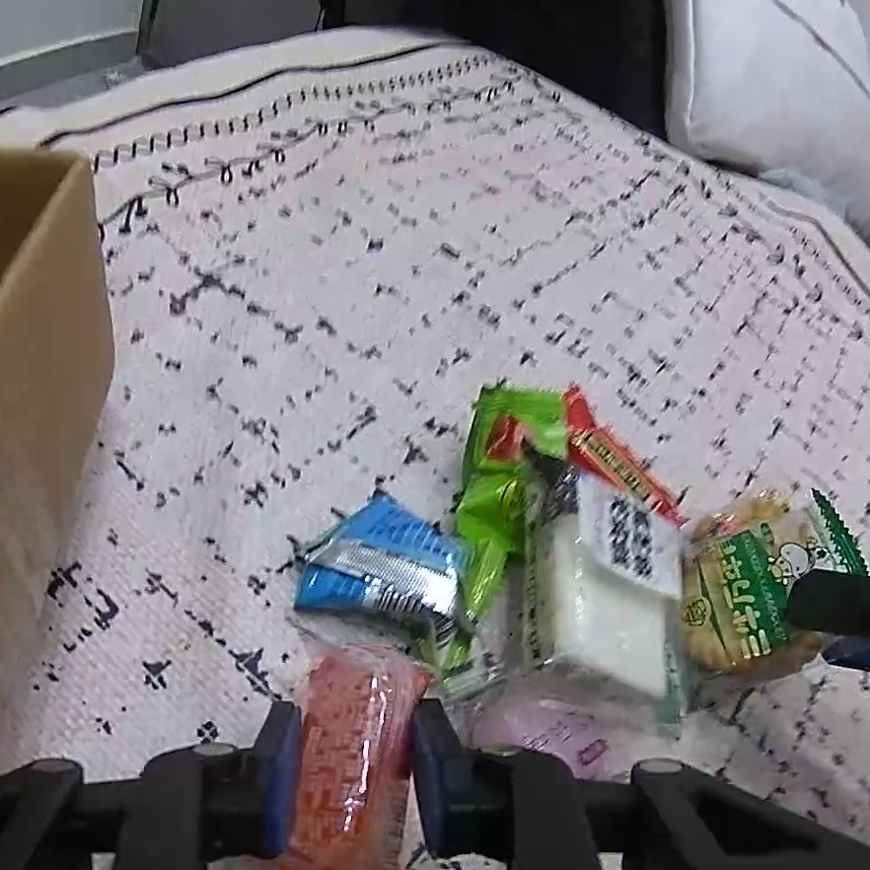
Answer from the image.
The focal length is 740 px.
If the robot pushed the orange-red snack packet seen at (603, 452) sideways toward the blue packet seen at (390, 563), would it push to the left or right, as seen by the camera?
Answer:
Left.
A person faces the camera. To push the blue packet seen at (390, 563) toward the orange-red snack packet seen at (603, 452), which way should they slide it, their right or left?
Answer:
Left.
